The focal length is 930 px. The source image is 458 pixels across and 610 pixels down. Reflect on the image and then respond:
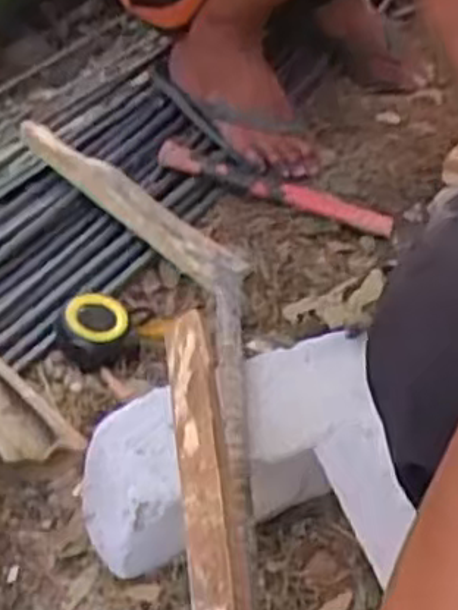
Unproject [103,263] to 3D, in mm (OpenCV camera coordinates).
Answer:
(-130, -41, 986)

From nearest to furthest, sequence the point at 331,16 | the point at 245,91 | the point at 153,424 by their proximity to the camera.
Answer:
the point at 153,424 → the point at 245,91 → the point at 331,16

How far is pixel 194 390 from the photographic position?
0.585m

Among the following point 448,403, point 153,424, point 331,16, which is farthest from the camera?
point 331,16

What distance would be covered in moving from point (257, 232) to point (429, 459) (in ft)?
2.205

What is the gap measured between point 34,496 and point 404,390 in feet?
1.388

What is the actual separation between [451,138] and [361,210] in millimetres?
240

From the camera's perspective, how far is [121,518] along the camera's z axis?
2.100 ft

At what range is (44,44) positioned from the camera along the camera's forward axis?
1.405 meters

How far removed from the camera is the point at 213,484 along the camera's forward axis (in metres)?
0.525

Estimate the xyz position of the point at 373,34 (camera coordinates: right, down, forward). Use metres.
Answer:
(0.211, -0.387, 1.420)

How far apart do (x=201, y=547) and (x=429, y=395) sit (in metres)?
0.166

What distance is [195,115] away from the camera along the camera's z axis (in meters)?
1.174

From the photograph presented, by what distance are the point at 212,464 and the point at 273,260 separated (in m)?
0.503

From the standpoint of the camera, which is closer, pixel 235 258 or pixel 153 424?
pixel 153 424

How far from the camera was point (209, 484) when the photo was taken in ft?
1.726

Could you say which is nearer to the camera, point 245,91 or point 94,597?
point 94,597

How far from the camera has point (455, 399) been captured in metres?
0.406

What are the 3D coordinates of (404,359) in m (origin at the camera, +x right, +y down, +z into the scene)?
(0.081, 0.026, 0.428)

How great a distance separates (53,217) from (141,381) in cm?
26.5

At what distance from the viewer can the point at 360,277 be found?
3.275 feet

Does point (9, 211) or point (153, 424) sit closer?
point (153, 424)

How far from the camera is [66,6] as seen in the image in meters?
1.398
